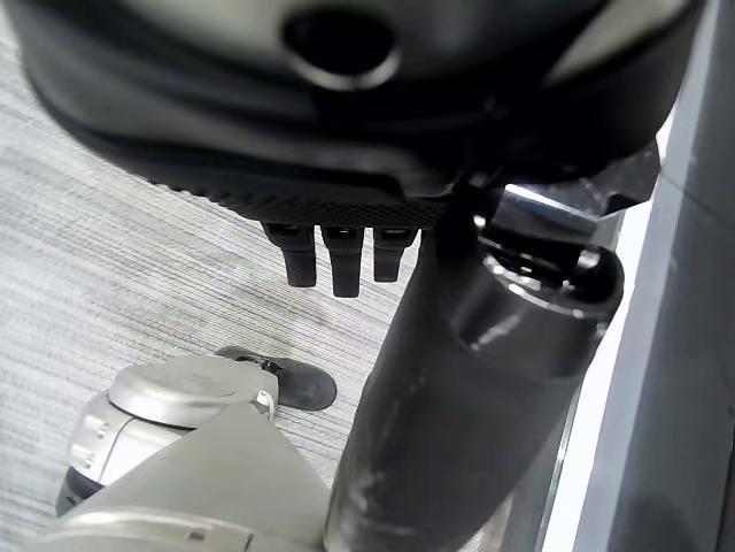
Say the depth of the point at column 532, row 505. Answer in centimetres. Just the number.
54.0
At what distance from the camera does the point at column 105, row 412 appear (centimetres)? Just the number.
20.8
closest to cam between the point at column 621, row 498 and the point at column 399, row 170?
point at column 399, row 170
